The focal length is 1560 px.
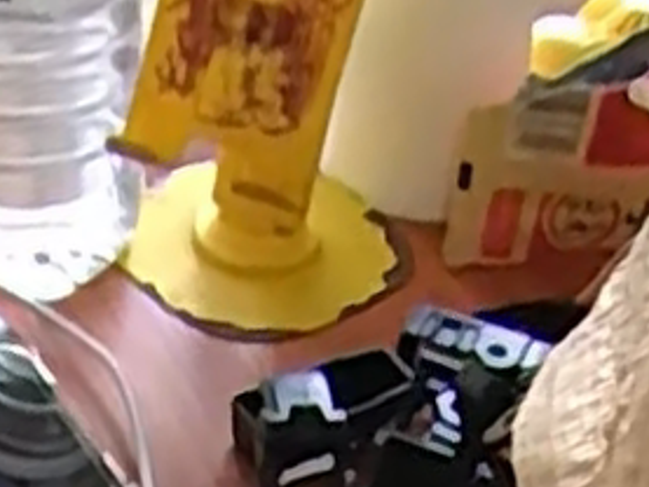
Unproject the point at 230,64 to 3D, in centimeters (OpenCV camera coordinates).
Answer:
(-2.7, -5.2, 45.7)

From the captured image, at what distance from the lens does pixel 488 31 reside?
0.547 meters

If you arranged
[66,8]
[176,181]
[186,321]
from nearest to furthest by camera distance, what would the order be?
1. [66,8]
2. [186,321]
3. [176,181]

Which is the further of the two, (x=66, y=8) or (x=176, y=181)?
(x=176, y=181)

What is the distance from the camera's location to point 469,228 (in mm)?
521

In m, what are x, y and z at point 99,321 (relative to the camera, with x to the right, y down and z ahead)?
(-0.072, 0.025, 0.493)

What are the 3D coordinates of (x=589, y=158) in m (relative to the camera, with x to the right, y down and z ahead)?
(0.085, -0.027, 0.510)

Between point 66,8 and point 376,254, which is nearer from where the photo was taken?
point 66,8

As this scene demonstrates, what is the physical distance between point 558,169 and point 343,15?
0.103 metres

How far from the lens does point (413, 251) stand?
1.741 ft

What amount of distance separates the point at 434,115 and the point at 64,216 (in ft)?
0.508

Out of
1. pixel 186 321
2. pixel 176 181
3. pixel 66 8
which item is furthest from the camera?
pixel 176 181

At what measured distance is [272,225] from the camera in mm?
514

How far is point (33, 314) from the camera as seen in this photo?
47.4 centimetres

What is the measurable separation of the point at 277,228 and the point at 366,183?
7.1cm

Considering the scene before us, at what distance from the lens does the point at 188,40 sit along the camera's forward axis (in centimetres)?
46.3

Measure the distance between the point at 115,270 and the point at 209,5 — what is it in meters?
0.093

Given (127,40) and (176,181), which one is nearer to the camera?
(127,40)

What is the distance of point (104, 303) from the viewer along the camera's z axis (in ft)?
1.622

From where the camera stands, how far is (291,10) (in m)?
0.453

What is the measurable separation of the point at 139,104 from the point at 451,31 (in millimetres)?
124

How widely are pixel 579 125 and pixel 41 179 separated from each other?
171mm

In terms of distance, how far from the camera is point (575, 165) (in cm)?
51.1
